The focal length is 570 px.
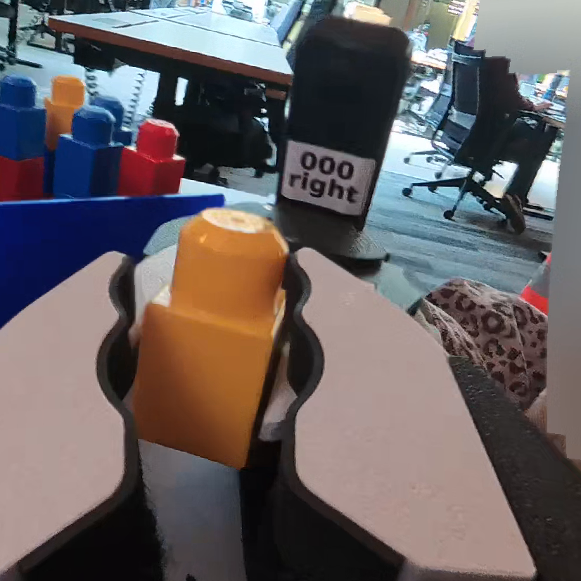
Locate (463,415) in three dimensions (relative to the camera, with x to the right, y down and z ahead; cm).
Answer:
(2.4, 1.8, 8.7)

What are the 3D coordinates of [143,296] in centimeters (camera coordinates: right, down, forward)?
(-4.3, 0.2, 15.8)

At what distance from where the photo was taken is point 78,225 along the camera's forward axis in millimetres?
311

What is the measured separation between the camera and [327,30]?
0.729 ft

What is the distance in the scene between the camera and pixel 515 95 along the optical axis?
3515mm

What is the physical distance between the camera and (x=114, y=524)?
6.7 cm

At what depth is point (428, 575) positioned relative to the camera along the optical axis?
65 millimetres

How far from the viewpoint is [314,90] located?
23.5cm

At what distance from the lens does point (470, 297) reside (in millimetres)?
341

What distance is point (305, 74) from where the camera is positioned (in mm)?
233

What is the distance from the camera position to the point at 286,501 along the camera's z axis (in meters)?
0.075
